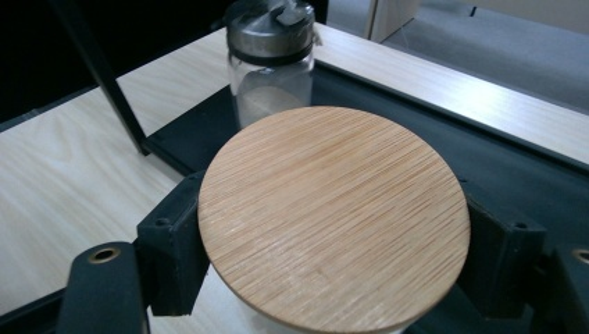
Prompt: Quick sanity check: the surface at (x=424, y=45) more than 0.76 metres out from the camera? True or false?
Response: true

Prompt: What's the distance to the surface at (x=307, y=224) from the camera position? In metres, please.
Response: 0.070 metres

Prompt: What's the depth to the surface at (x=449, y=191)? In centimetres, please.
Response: 7.6 centimetres

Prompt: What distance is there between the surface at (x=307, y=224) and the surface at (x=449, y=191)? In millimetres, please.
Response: 38 millimetres

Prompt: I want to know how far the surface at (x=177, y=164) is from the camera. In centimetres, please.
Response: 23.8 centimetres

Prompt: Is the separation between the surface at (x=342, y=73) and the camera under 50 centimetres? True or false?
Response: true

